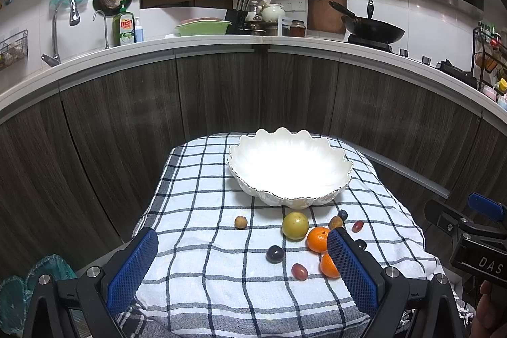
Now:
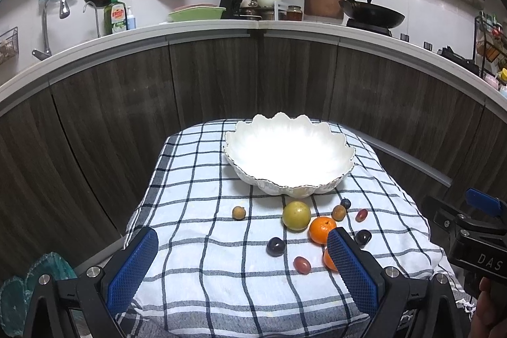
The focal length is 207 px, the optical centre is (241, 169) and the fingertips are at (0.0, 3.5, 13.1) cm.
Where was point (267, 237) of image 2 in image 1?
[267, 245]
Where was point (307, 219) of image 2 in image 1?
[305, 229]
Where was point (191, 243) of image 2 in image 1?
[195, 249]
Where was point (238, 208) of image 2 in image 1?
[240, 218]
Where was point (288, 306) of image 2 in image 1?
[286, 310]
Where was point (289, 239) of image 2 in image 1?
[288, 247]
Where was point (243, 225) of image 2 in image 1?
[244, 234]
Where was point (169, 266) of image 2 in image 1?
[173, 270]
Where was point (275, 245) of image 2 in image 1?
[274, 253]
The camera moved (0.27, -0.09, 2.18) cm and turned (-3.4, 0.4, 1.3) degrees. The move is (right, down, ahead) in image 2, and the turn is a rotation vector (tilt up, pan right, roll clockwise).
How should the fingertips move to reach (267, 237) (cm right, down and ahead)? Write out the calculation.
Same point in image 1: (267, 245)
Lens distortion: small
Without the rotation = (267, 245) rotated by (3.4, -0.4, -1.3) degrees = (267, 231)
Parallax in y = 231 - 237 = -6 px, too small to triangulate
Depth ≈ 31.8 cm
Right of the camera ≈ 4.1 cm
Down from the camera ≈ 10.8 cm
From the fingertips = (right, down, depth) - fingertips = (4.1, 10.8, 31.8) - (0.0, 3.5, 13.1) = (4.1, 7.3, 18.7) cm
Would the fingertips close on that exact spot? no
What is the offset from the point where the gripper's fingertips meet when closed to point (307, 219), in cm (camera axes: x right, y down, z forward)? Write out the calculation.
Same point in image 1: (305, 229)
Lens distortion: small
Without the rotation = (305, 229) rotated by (3.4, -0.4, -1.3) degrees = (304, 214)
Parallax in y = 214 - 219 = -5 px, too small to triangulate
Depth ≈ 31.0 cm
Right of the camera ≈ 10.4 cm
Down from the camera ≈ 7.8 cm
From the fingertips = (right, down, depth) - fingertips = (10.4, 7.8, 31.0) - (0.0, 3.5, 13.1) = (10.4, 4.3, 17.9) cm
Would the fingertips close on that exact spot? no
